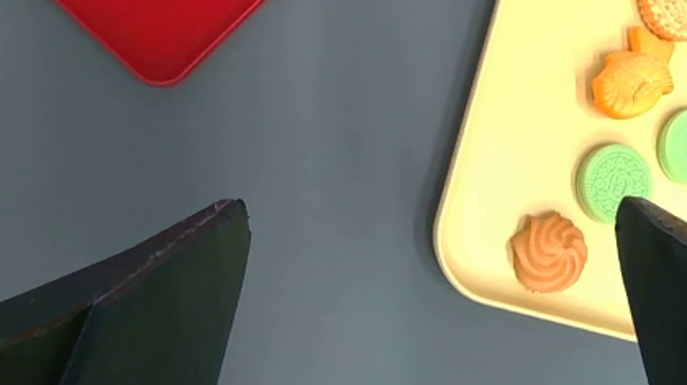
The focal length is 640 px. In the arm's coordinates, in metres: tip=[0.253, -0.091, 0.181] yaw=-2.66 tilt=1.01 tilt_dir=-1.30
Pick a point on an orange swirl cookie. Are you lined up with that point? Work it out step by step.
Orange swirl cookie: pixel (546, 246)
Going straight down, the gripper lands at: (325, 206)
Offset right in the picture ≈ 0.111 m
Offset up in the picture ≈ -0.021 m
Picture right, in the arm's axes = (cos(yaw), sin(yaw)) = (cos(-2.66), sin(-2.66)) = (-0.886, -0.463)
Picture up, in the arm's axes = (-sin(yaw), cos(yaw)) = (0.463, -0.886)
Move = offset right * picture right + offset up * picture up = 0.111 * (-0.886, -0.463) + (-0.021) * (0.463, -0.886) = (-0.108, -0.033) m
New position = tip + move = (0.253, -0.091) + (-0.108, -0.033) = (0.145, -0.124) m
Length of the move = sqrt((-0.108)^2 + (-0.033)^2) = 0.113 m
Lined up (within 0.02 m)? 0.113 >= 0.02, so no
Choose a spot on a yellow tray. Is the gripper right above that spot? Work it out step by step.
Yellow tray: pixel (566, 9)
Going straight down, the gripper lands at: (325, 206)
Offset right in the picture ≈ 0.128 m
Offset up in the picture ≈ 0.106 m
Picture right, in the arm's axes = (cos(yaw), sin(yaw)) = (cos(-2.66), sin(-2.66)) = (-0.886, -0.463)
Picture up, in the arm's axes = (-sin(yaw), cos(yaw)) = (0.463, -0.886)
Move = offset right * picture right + offset up * picture up = 0.128 * (-0.886, -0.463) + 0.106 * (0.463, -0.886) = (-0.064, -0.153) m
New position = tip + move = (0.253, -0.091) + (-0.064, -0.153) = (0.189, -0.244) m
Length of the move = sqrt((-0.064)^2 + (-0.153)^2) = 0.166 m
Lined up (within 0.02 m)? 0.166 >= 0.02, so no
